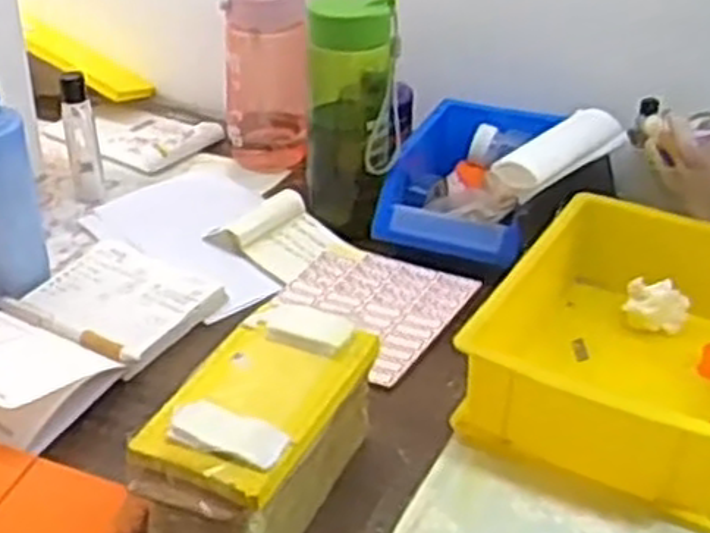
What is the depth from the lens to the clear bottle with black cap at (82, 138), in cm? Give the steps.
Edge pixels: (69, 72), (93, 204)
Physical size across the line of sight ≈ 12.4 cm
Size in the image = sqrt((93 - 69)^2 + (204 - 72)^2) = 134 px
Focal length ≈ 1000 px
Distance = focal length * physical size / size in the image = 1000 * 12.4 / 134 = 92.5 cm
